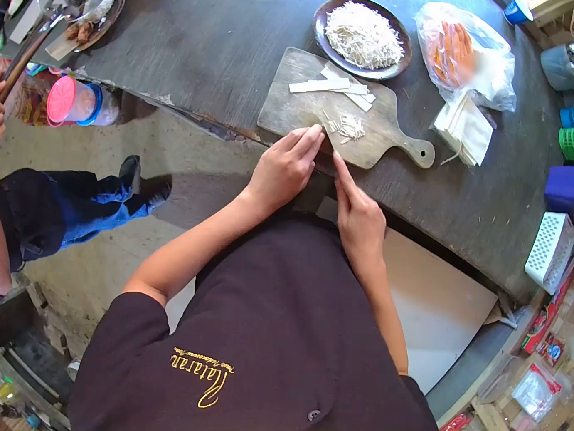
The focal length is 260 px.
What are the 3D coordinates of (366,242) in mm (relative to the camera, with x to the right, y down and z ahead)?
(117, 39, 361)

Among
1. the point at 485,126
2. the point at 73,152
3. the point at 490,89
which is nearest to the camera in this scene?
the point at 490,89

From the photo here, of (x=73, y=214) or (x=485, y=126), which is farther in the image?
(x=73, y=214)

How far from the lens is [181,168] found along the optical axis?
4.378 feet

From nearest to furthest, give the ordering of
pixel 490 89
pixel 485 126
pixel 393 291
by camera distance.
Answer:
pixel 490 89 → pixel 485 126 → pixel 393 291

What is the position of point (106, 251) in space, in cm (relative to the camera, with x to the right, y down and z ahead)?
(-123.7, 25.1, 143.3)

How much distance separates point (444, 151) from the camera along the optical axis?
1.391ft

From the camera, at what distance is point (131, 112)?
4.239 feet

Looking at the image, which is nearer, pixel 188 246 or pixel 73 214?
pixel 188 246

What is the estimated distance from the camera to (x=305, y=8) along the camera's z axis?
14.88 inches

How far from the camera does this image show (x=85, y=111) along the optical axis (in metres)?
1.04

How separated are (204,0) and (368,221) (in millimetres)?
522

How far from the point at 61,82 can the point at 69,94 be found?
4.75 inches

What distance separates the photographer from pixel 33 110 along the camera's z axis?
2.973 ft

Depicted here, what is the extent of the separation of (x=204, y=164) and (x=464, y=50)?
1342 mm

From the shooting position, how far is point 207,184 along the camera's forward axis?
55.32 inches

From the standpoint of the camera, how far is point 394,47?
0.37 m

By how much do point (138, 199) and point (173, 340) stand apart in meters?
1.28

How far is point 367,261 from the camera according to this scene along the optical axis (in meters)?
0.36

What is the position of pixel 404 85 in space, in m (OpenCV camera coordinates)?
(0.230, -0.245, 0.404)

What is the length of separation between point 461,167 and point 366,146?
231 mm

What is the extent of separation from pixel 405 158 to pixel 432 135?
0.08 m
